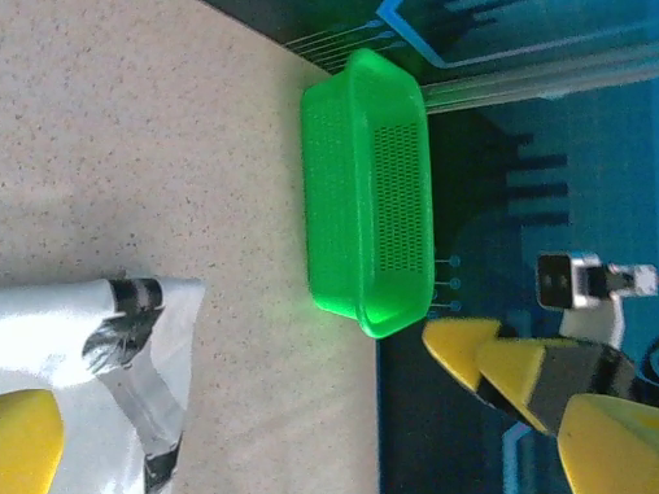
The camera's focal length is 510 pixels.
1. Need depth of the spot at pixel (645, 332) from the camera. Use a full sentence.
The z-distance from the camera to the spot at pixel (645, 332) is 70.9 centimetres.
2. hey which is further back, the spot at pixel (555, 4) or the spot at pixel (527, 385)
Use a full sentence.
Of the spot at pixel (555, 4) and the spot at pixel (527, 385), the one sitting further away is the spot at pixel (555, 4).
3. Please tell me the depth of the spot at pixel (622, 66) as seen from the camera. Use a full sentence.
The range from the camera to the spot at pixel (622, 66) is 71.2 centimetres.
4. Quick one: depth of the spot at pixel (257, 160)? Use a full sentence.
From the lens, the spot at pixel (257, 160) is about 60.4 centimetres away.
